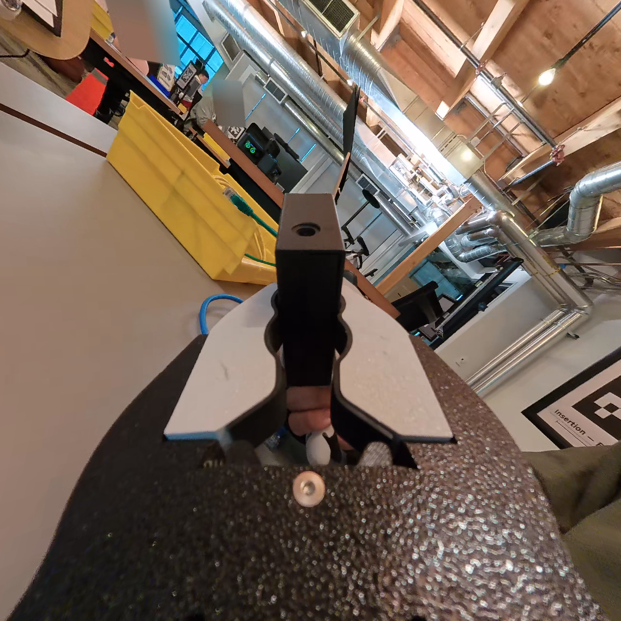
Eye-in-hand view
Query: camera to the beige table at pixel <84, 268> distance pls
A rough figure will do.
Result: Around 0.2 meters.
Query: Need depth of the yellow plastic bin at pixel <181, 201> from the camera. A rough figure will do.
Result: It's about 0.4 meters away.
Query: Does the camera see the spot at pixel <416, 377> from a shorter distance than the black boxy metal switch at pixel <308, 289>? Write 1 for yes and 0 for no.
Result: 1
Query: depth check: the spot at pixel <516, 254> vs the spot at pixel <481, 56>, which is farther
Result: The spot at pixel <516, 254> is farther.
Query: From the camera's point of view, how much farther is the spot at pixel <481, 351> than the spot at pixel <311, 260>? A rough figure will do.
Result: The gap is 3.7 meters.
